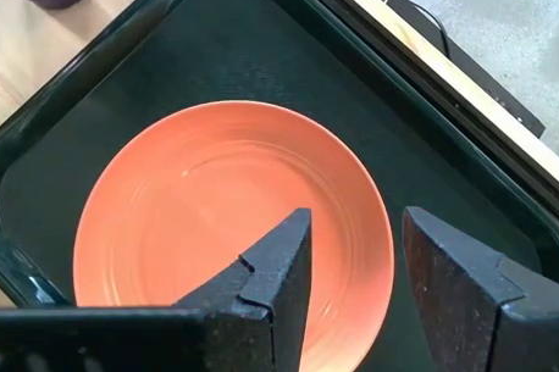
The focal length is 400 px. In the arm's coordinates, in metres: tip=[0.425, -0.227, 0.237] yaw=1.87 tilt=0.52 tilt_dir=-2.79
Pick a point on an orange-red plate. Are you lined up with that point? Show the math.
Orange-red plate: pixel (234, 161)
Going straight down, the gripper lands at: (346, 220)
Offset right in the picture ≈ -0.096 m
Offset up in the picture ≈ 0.049 m
Picture right, in the arm's axes = (cos(yaw), sin(yaw)) = (cos(1.87), sin(1.87)) = (-0.295, 0.956)
Picture up, in the arm's axes = (-sin(yaw), cos(yaw)) = (-0.956, -0.295)
Move = offset right × picture right + offset up × picture up = -0.096 × (-0.295, 0.956) + 0.049 × (-0.956, -0.295) = (-0.019, -0.106) m
Goal = tip + move = (0.425, -0.227) + (-0.019, -0.106) = (0.406, -0.333) m
Distance to move = √((-0.019)² + (-0.106)²) = 0.108 m
Lined up (within 0.02 m)? 0.108 ≥ 0.02, so no
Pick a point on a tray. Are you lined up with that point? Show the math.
Tray: pixel (226, 34)
Going straight down, the gripper lands at: (346, 220)
Offset right in the picture ≈ -0.108 m
Offset up in the picture ≈ 0.167 m
Picture right, in the arm's axes = (cos(yaw), sin(yaw)) = (cos(1.87), sin(1.87)) = (-0.295, 0.956)
Picture up, in the arm's axes = (-sin(yaw), cos(yaw)) = (-0.956, -0.295)
Move = offset right × picture right + offset up × picture up = -0.108 × (-0.295, 0.956) + 0.167 × (-0.956, -0.295) = (-0.128, -0.153) m
Goal = tip + move = (0.425, -0.227) + (-0.128, -0.153) = (0.297, -0.380) m
Distance to move = √((-0.128)² + (-0.153)²) = 0.199 m
Lined up (within 0.02 m)? 0.199 ≥ 0.02, so no
